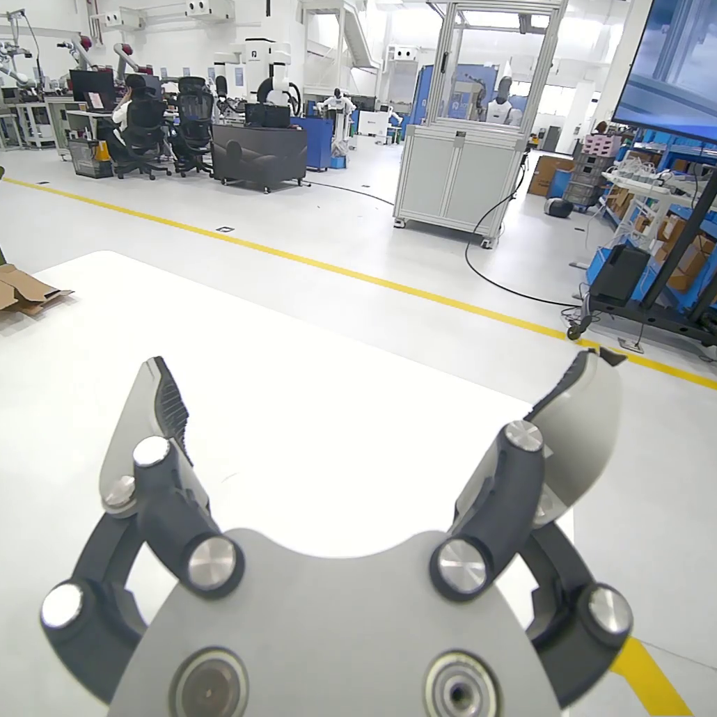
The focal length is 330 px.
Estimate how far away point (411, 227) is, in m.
3.28
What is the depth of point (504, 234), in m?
3.51
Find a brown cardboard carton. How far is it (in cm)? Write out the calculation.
Pixel: (544, 172)
Edges: (544, 195), (557, 156)
Size in the image = sqrt((557 - 544)**2 + (195 - 156)**2) = 41 px
Real size ~ 59.0 cm
Distance = focal length * real size / size in the image = 330 * 59.0 / 41 = 474.9 cm
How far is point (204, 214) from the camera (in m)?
2.78
